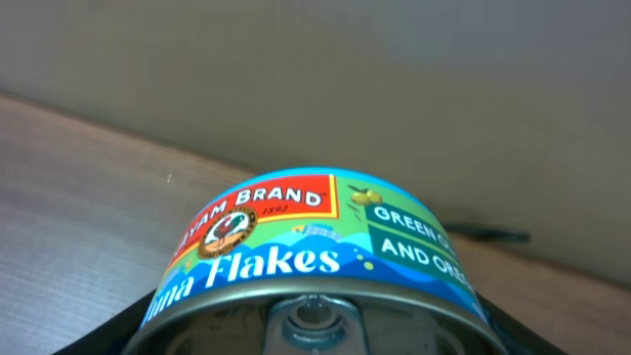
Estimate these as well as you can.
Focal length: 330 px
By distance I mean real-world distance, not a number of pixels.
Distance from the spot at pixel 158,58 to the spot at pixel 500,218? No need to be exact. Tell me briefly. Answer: I get 12 inches.
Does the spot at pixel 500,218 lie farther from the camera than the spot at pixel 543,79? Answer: Yes.
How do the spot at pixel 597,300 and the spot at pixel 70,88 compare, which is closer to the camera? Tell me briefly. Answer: Should be the spot at pixel 597,300.
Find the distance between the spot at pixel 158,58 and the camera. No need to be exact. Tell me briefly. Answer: Approximately 11 inches.
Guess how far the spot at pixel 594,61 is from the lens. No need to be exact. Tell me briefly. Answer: I'd estimate 7 inches.
